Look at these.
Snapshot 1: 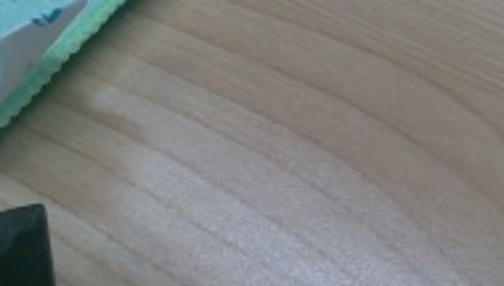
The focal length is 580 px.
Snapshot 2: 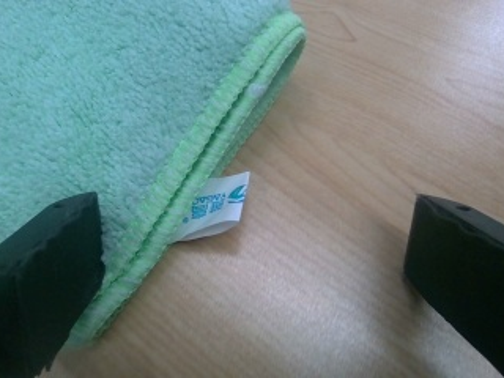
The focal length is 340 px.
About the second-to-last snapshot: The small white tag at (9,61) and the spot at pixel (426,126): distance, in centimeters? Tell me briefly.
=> That's roughly 7.9 cm.
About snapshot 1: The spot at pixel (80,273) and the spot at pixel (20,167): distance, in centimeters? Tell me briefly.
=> The distance is about 2.6 cm.
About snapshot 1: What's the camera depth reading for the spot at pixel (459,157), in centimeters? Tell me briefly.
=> It's 10.8 cm away.
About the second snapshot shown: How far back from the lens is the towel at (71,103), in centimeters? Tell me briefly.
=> The depth is 9.7 cm.
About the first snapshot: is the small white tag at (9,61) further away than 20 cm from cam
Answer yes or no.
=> no
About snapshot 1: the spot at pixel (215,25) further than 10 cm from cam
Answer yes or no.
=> yes
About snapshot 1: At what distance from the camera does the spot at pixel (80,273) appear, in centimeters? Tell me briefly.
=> The camera is 10.1 cm from the spot at pixel (80,273).
